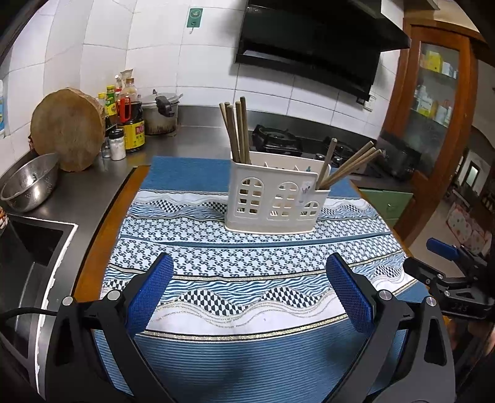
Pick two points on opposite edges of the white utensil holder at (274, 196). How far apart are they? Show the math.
True size ≈ 15.5 cm
Edge pixels: (274, 233), (282, 155)
Size in the image = sqrt((282 - 274)^2 + (233 - 155)^2) = 78 px
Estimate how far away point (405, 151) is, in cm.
80.9
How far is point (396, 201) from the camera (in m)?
0.916
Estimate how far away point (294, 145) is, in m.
0.860
